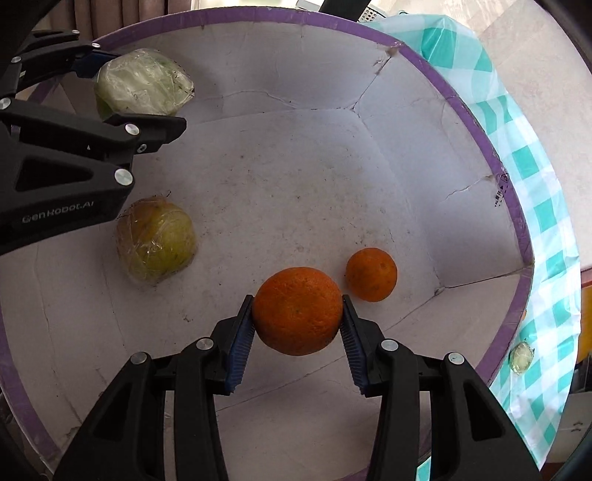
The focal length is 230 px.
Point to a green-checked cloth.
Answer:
(551,222)

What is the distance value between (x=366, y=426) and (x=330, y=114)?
28.3 cm

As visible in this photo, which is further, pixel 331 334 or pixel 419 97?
pixel 419 97

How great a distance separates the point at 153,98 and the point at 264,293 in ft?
0.386

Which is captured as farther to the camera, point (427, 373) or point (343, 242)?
point (343, 242)

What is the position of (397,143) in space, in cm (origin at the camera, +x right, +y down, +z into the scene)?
(10.9, -11.2, 21.6)

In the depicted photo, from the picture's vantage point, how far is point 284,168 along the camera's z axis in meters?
0.196

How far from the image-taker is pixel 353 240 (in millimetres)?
197

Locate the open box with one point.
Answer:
[492, 155]

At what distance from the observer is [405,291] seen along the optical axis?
199 mm

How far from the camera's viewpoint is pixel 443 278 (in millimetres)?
207

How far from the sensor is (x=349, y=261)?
0.576ft

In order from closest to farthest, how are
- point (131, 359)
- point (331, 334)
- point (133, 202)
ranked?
point (131, 359), point (331, 334), point (133, 202)

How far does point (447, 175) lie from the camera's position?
0.591 ft

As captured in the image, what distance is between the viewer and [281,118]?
8.33 inches

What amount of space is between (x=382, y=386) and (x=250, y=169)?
0.182 meters

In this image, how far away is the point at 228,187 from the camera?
0.177 metres

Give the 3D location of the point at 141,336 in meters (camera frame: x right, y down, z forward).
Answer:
(-0.113, 0.066, 0.128)

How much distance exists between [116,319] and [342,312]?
16.0 centimetres
